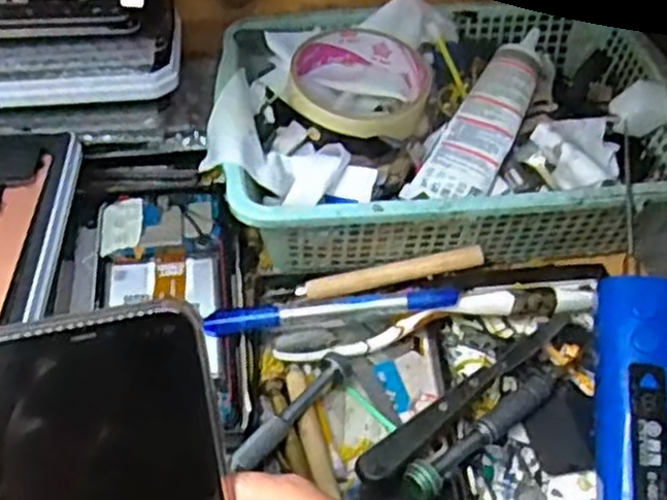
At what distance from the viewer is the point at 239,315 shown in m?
0.393

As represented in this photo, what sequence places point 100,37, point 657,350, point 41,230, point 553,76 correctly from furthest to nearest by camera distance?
1. point 553,76
2. point 100,37
3. point 41,230
4. point 657,350

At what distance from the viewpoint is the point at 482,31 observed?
521mm

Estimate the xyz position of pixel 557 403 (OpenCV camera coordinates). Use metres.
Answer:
(0.112, 0.077, 0.390)

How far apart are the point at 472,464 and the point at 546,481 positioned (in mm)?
36

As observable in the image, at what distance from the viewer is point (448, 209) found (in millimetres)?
394

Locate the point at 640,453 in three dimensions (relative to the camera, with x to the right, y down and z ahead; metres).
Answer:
(0.129, 0.086, 0.330)

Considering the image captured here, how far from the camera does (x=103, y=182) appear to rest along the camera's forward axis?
492 millimetres

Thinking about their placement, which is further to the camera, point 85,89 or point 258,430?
point 85,89

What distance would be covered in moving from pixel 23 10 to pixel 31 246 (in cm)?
13.4

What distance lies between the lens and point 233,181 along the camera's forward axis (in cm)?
40.9

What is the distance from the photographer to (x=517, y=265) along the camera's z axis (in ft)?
1.493

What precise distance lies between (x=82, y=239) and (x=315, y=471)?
0.203 m

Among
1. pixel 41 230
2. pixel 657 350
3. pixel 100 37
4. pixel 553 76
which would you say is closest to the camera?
pixel 657 350

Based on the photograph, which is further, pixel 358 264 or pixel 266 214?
pixel 358 264

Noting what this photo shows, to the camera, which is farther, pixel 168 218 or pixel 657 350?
pixel 168 218

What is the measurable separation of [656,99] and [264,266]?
0.246 meters

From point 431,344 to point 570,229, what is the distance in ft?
0.335

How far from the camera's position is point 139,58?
1.405ft

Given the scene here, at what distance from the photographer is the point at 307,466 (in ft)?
1.187

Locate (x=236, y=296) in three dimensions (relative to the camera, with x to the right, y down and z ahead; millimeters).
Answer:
(-53, 25, 419)

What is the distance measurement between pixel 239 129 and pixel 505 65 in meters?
0.158

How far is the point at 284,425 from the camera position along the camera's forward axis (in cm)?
36.9
